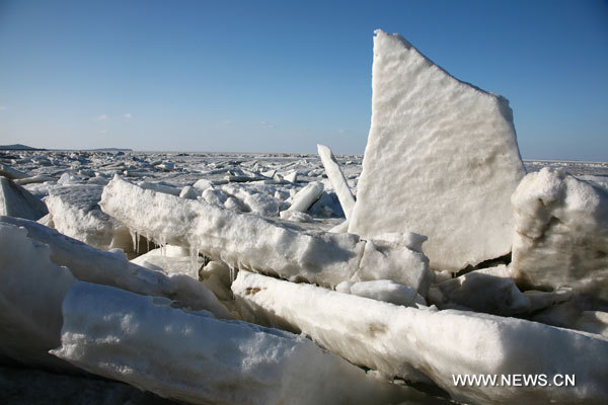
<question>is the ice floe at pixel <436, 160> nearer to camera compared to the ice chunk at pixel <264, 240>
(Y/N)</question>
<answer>N.</answer>
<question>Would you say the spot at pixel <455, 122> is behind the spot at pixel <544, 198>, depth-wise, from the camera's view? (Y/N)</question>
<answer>Y.</answer>
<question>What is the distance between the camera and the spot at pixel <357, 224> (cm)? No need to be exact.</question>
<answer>328</answer>
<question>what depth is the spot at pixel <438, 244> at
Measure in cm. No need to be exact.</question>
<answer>312</answer>
